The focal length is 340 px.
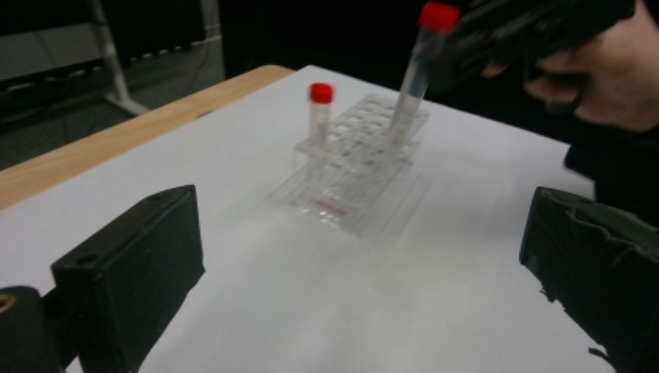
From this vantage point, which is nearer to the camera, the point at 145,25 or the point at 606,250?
the point at 606,250

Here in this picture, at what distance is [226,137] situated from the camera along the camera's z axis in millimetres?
436

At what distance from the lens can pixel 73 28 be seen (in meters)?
1.41

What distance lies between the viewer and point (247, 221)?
32.6 cm

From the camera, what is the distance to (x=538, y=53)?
210 millimetres

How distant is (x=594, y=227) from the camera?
69 mm

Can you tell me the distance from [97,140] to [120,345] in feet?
1.53

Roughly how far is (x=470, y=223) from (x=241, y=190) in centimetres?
24.4

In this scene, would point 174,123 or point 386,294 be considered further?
point 174,123

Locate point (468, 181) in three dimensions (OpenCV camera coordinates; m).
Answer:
(0.171, -0.007, 0.413)

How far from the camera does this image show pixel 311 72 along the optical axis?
643 mm

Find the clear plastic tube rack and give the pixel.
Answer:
[353, 159]

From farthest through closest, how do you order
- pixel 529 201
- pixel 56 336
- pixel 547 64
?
1. pixel 529 201
2. pixel 547 64
3. pixel 56 336

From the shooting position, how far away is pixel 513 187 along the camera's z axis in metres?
0.41

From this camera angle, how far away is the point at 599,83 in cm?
24.8

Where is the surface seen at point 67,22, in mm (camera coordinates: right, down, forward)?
(-1313, -826, 1680)

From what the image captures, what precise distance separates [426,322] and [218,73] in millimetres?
2180

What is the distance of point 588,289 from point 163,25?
102.97 inches
